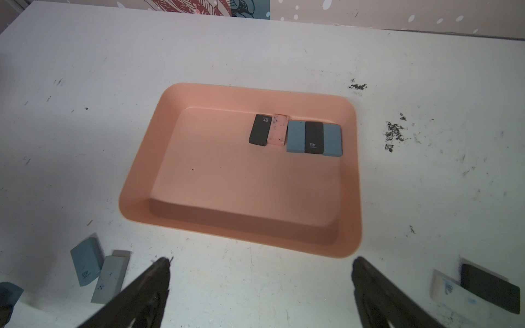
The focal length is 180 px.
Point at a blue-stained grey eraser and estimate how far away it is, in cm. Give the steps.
Position in the image: (296, 125)
Opposite edges: (295, 152), (296, 120)
Size in pixels = √((296 - 295)² + (152 - 120)²) = 32 px
Actual size ≈ 4.7 cm
Distance from the camera = focal length · actual size / size in pixels = 180 · 4.7 / 32 = 26.4 cm
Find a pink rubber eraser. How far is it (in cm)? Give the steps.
Position in the image: (279, 120)
Opposite edges: (275, 144), (281, 114)
Size in pixels = √((281 - 275)² + (144 - 114)²) = 31 px
Actual size ≈ 4.6 cm
Distance from the camera = focal length · actual size / size in pixels = 180 · 4.6 / 31 = 26.7 cm
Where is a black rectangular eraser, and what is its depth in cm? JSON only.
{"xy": [263, 121], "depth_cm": 27.4}
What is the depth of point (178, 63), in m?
0.34
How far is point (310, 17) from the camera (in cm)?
38.6
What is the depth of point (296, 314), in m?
0.20
